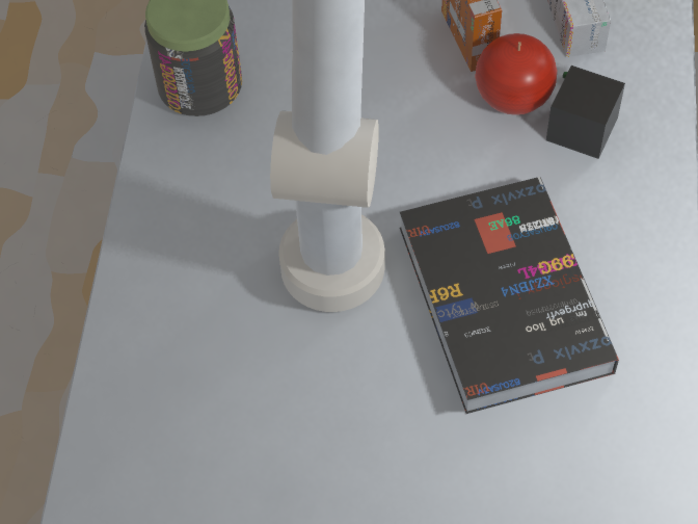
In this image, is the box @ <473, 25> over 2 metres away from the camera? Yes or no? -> no
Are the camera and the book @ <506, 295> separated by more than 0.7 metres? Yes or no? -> yes
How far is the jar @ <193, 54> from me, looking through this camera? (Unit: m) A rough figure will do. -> 1.4 metres
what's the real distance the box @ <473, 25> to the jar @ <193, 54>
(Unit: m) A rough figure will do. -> 0.3 metres
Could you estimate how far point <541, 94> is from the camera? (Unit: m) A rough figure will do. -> 1.4 metres
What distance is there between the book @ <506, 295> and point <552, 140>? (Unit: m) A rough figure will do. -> 0.2 metres
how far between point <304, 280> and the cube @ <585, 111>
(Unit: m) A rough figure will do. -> 0.3 metres
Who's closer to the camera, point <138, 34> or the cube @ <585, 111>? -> the cube @ <585, 111>
